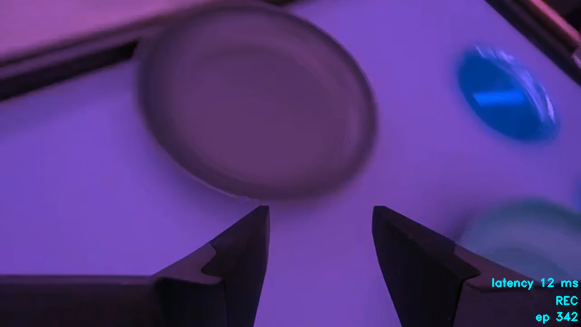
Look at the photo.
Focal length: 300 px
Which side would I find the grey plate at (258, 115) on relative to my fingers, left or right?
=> left
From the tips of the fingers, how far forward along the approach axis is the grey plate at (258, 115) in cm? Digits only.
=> 16.1
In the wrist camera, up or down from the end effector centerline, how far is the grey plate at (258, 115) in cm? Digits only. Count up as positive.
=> 1.0
